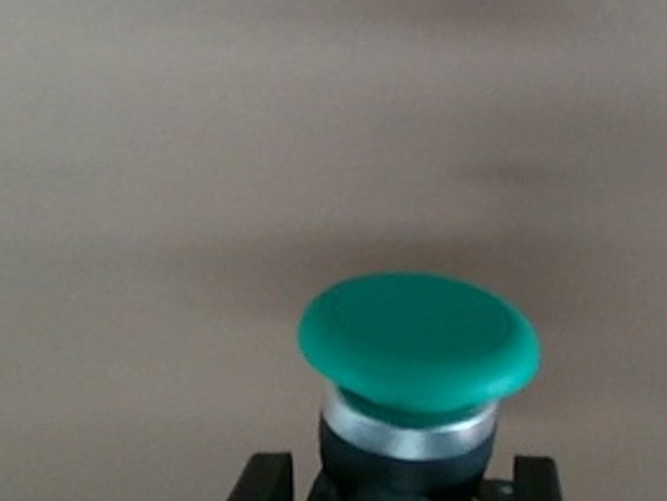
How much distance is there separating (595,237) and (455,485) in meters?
0.14

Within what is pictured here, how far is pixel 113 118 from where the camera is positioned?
0.927 feet

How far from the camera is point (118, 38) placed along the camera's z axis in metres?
0.27

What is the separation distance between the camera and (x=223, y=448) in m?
0.32

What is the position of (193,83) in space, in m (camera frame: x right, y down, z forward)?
(-0.041, -0.050, 0.273)

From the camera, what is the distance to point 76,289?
0.31 meters

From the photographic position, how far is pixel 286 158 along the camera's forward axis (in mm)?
276

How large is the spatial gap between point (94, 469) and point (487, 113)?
0.606 feet

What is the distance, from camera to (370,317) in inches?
5.93

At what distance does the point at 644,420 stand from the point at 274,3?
173 millimetres

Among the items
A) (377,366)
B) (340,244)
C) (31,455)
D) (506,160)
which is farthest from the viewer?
(31,455)

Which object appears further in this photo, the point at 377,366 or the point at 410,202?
the point at 410,202

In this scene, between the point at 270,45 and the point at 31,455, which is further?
the point at 31,455

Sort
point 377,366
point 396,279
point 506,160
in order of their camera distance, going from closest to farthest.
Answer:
point 377,366 → point 396,279 → point 506,160

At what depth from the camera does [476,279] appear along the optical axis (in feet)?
0.92

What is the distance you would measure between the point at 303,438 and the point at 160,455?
1.98 inches

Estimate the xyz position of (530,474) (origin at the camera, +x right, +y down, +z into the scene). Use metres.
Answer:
(0.032, 0.037, 0.148)

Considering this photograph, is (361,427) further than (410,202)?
No

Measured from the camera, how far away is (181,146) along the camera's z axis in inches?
11.09

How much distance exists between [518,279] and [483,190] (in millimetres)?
31

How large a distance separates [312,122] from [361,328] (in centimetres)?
13.4

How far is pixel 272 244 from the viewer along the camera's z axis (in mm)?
288

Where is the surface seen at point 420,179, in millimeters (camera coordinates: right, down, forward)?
(26, -21, 270)
